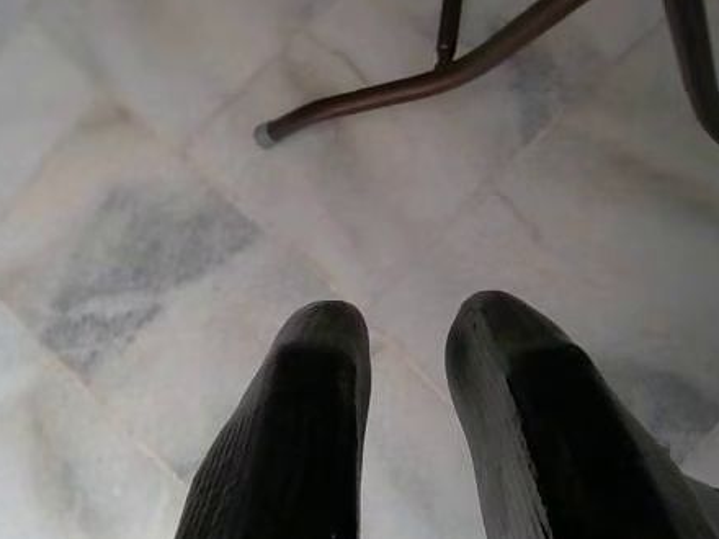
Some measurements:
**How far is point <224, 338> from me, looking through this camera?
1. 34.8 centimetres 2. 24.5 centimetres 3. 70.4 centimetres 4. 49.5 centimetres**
3. 70.4 centimetres

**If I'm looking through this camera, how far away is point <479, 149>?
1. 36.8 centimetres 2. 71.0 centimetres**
2. 71.0 centimetres

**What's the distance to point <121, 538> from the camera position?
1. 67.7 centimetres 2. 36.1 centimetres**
1. 67.7 centimetres

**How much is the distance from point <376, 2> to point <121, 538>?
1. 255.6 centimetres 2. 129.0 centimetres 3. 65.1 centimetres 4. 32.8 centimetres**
3. 65.1 centimetres

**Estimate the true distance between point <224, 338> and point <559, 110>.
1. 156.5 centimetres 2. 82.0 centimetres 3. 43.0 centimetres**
3. 43.0 centimetres

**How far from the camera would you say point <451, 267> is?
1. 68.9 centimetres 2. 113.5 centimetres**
1. 68.9 centimetres

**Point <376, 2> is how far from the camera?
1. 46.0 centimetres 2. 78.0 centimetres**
2. 78.0 centimetres

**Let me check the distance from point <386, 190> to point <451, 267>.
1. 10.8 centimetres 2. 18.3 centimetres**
1. 10.8 centimetres

